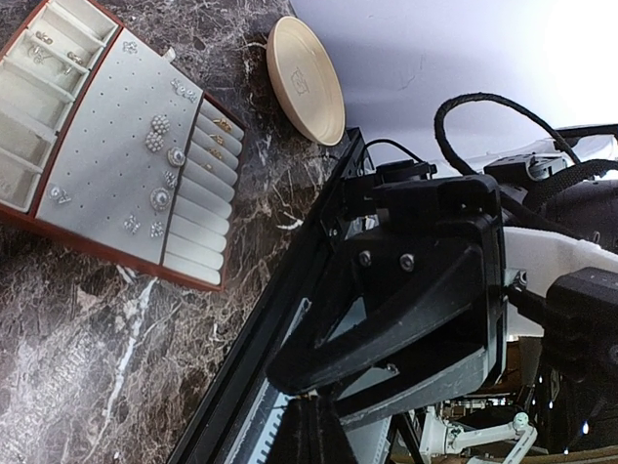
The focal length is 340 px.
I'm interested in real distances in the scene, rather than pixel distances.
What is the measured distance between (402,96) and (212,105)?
45.3 centimetres

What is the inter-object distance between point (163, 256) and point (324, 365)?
0.152 metres

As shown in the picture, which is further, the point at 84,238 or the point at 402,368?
the point at 84,238

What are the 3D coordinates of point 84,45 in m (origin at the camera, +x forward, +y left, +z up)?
(0.163, 0.148, 0.124)

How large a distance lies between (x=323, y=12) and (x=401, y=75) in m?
0.191

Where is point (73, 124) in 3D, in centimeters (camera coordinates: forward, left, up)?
(15.4, 13.6, 6.2)

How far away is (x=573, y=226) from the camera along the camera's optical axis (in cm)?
14.2

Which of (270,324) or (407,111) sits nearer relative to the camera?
(270,324)

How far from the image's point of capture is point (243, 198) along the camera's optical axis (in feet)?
1.058

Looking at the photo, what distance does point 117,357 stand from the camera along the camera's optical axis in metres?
0.184

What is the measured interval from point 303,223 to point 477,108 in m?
0.432

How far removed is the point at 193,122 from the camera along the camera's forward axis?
242 mm

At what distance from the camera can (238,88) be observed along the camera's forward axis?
1.094 feet

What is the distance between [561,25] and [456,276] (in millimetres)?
629

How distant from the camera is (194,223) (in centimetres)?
23.5

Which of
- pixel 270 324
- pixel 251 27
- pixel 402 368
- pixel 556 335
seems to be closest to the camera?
pixel 556 335

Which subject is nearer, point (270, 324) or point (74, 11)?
point (74, 11)

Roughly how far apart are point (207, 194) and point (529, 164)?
247mm

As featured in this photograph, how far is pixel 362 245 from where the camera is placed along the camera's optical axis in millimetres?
141

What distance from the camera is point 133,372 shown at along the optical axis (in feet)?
0.629

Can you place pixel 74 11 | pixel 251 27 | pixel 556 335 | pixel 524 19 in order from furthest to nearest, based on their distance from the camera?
pixel 524 19
pixel 251 27
pixel 74 11
pixel 556 335

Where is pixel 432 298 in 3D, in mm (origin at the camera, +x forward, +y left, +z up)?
(102, -40, -21)

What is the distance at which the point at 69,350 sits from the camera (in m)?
0.156
